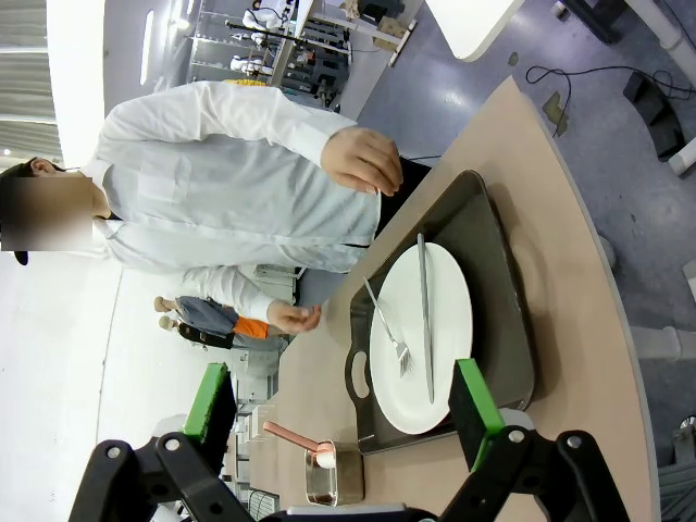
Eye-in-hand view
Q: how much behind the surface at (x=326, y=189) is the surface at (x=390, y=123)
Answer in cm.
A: 184 centimeters
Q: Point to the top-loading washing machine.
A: No top-loading washing machine visible
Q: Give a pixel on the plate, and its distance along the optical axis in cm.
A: (x=450, y=308), 47 centimeters
